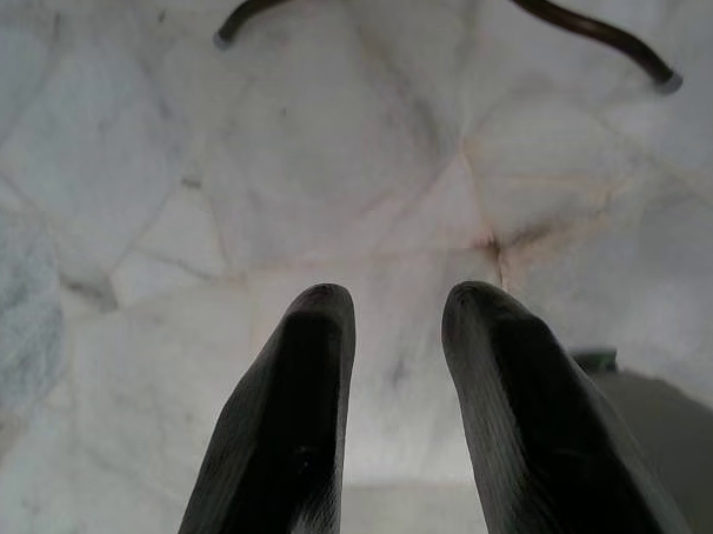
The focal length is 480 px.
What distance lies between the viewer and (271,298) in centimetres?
72.9

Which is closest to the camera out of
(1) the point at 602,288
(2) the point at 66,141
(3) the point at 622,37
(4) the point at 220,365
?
(3) the point at 622,37

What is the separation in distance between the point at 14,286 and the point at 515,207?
868 millimetres

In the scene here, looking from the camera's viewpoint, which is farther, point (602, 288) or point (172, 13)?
point (172, 13)

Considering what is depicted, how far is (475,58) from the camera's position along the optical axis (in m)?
0.679

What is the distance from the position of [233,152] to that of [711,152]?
683 millimetres

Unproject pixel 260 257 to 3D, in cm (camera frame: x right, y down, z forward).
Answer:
(-14.7, -1.4, 73.9)

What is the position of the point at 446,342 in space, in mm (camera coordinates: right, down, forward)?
(20, 17, 102)

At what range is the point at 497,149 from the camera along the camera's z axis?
66.0 cm

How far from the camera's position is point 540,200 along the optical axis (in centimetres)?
64.3

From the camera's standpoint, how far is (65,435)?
818 millimetres

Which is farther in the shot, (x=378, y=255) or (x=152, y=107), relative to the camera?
(x=152, y=107)

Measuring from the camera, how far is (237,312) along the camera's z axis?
0.745m

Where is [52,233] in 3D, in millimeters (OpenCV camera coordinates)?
(-545, -60, 858)

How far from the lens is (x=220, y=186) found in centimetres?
77.7

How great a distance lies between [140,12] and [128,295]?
0.504 metres

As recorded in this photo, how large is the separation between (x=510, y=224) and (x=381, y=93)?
10.78 inches

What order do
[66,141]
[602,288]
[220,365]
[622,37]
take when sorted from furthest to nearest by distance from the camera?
[66,141] > [220,365] > [602,288] > [622,37]

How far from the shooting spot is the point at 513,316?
7.5cm

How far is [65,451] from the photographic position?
0.817m

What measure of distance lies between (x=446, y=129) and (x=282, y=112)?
267 millimetres

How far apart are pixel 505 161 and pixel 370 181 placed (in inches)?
7.60

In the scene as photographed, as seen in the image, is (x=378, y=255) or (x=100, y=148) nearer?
(x=378, y=255)
